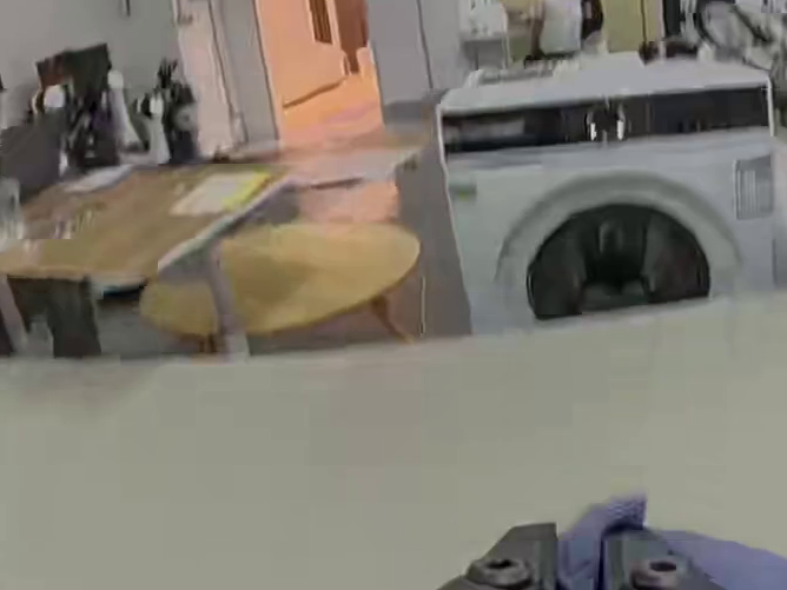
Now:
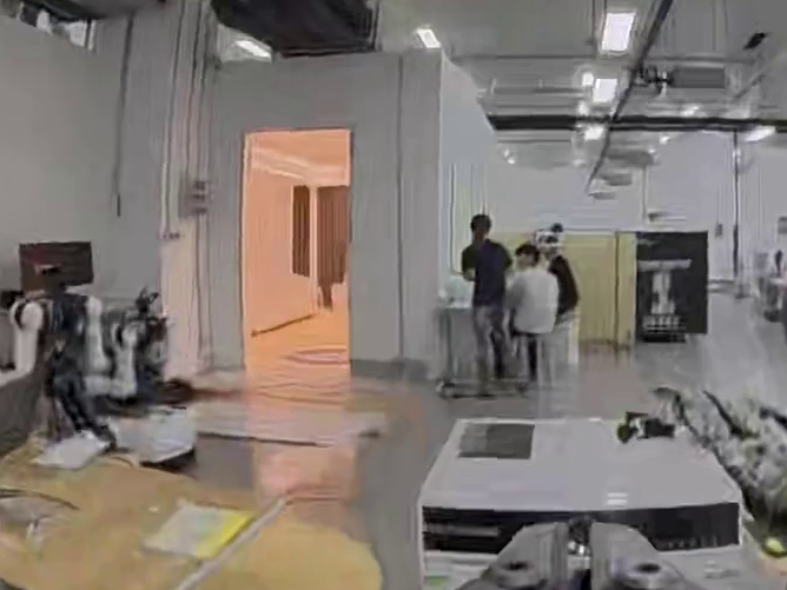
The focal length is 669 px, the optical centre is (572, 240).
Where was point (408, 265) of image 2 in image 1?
[427, 4]
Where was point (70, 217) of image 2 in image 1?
[81, 25]
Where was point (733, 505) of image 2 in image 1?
[760, 92]
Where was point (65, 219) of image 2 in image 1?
[77, 28]
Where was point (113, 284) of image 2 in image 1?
[134, 72]
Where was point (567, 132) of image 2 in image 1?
out of view
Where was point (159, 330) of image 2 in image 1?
[185, 97]
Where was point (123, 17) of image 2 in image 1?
out of view
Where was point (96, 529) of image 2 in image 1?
[123, 214]
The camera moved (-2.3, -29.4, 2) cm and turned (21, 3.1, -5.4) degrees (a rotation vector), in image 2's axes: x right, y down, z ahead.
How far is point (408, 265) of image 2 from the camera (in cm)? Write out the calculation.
Same point in image 1: (427, 4)
Lens distortion: too large to triangulate
Depth ≈ 594.5 cm
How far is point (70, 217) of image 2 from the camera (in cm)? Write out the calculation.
Same point in image 1: (81, 25)
Lens distortion: too large to triangulate
Depth ≈ 458.1 cm
